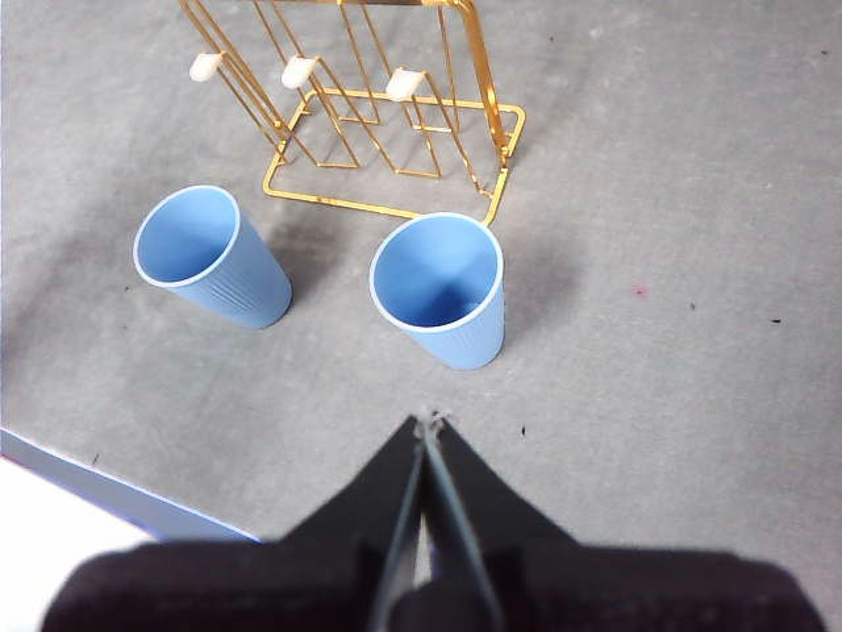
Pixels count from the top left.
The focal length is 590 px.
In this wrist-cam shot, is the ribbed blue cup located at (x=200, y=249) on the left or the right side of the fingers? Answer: left
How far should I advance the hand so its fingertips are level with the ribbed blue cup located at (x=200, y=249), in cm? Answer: 35.7 cm
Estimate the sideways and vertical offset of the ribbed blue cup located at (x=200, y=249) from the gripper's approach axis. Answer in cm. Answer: left: 18.4 cm, then down: 5.2 cm
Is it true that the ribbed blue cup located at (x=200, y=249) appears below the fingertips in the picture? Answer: no
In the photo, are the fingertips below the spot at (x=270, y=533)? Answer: no
